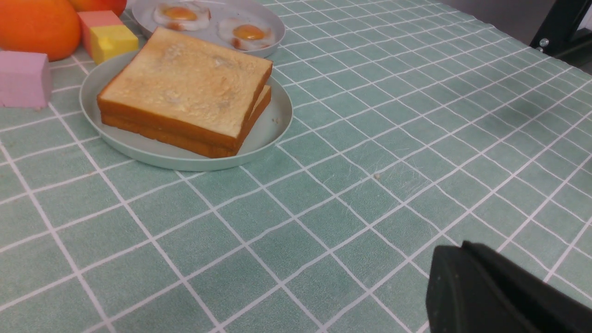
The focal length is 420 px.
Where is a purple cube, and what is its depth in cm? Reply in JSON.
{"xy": [25, 75], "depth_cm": 34.1}
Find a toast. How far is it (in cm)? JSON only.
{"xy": [181, 97], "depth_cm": 34.8}
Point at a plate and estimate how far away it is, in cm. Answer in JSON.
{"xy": [151, 151], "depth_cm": 34.3}
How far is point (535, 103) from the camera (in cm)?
60.0
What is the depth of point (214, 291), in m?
0.265
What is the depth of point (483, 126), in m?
0.515
